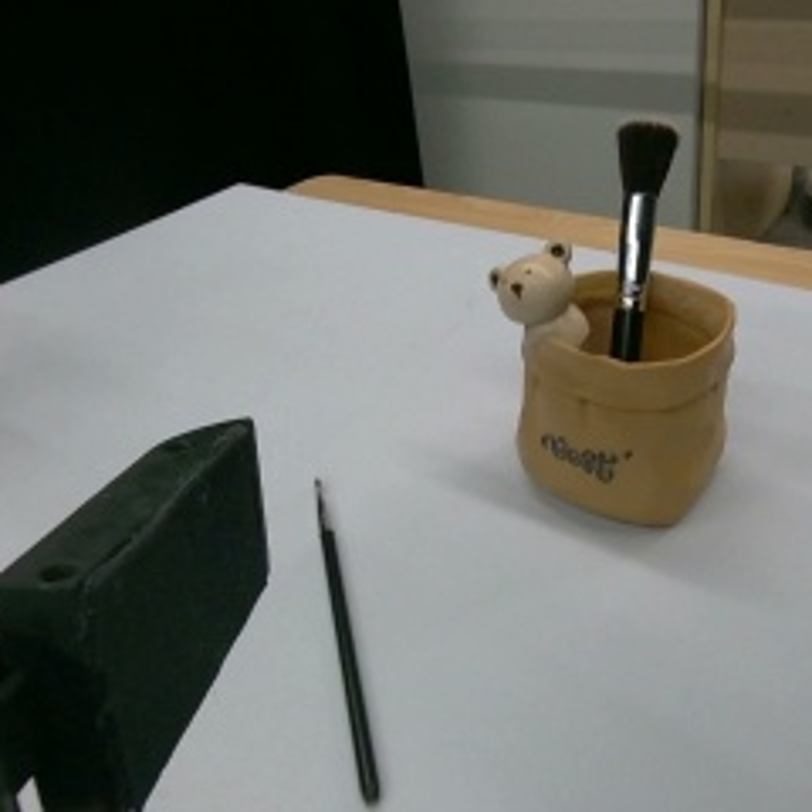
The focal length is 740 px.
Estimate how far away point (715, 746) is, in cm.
21.3
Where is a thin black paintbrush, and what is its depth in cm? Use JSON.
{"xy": [647, 137], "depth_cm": 27.9}
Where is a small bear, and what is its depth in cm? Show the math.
Location: (532, 285)
Edges: (528, 254), (547, 336)
Apparent span = √((547 - 528)² + (336 - 254)²) = 84 px
Real span ≈ 2.9 cm
Depth = focal length × real span / apparent span = 740 × 2.9 / 84 = 25.5 cm
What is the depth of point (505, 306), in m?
0.260
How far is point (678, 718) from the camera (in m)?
0.221
